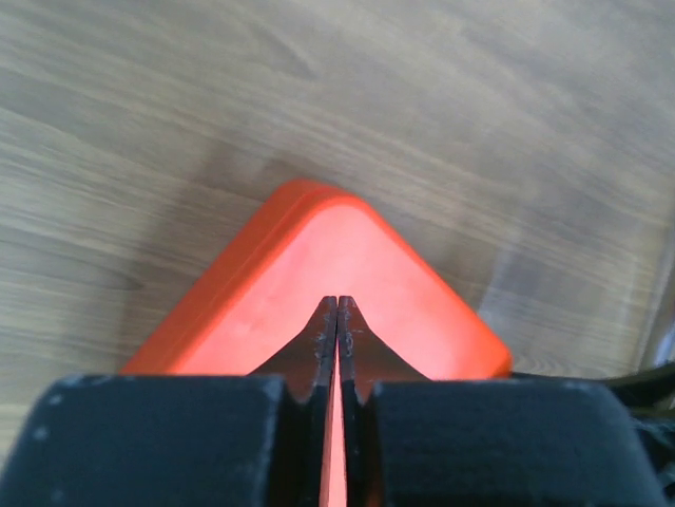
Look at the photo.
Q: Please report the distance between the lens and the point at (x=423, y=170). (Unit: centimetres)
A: 28 centimetres
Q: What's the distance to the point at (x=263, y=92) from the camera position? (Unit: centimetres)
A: 23 centimetres
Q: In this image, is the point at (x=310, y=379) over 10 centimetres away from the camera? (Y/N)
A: N
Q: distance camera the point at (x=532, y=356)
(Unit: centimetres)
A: 36 centimetres
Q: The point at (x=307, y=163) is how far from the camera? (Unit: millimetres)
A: 249 millimetres
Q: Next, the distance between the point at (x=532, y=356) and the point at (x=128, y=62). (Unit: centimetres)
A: 37 centimetres
